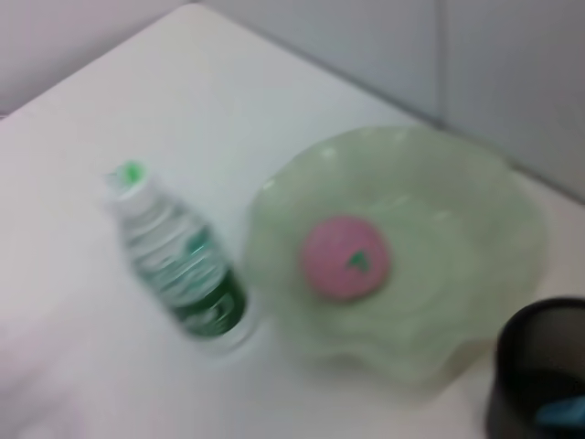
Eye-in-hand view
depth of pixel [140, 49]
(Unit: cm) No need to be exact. 70 cm.
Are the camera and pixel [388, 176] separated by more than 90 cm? No.
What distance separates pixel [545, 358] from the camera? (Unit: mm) 349 mm.
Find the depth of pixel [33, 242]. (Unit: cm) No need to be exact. 54 cm.
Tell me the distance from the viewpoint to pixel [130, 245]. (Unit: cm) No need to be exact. 34 cm.
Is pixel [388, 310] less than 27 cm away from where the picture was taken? No.
